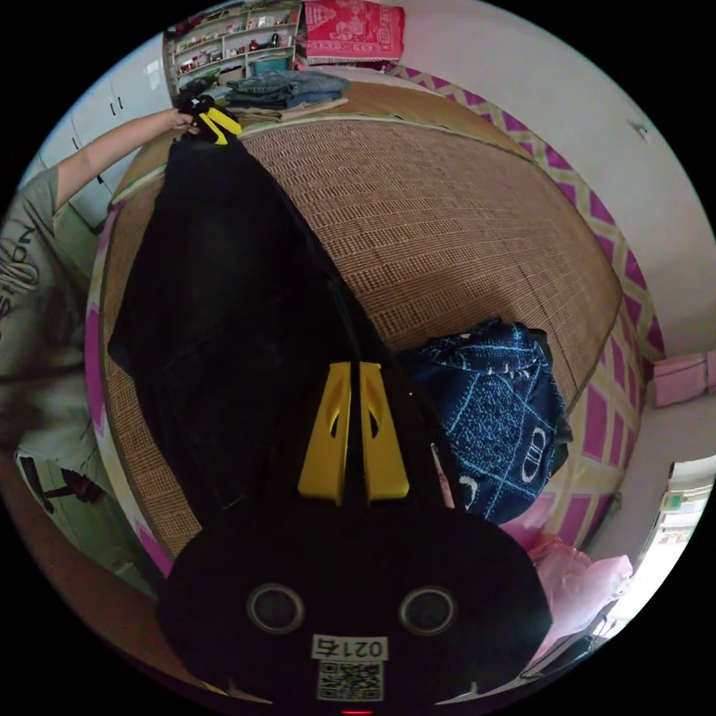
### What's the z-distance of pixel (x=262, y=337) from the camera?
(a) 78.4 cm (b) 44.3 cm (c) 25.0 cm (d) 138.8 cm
(c)

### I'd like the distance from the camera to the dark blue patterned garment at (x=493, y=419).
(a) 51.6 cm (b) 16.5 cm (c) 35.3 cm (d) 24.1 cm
(d)

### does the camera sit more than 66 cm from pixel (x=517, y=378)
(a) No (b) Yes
(a)

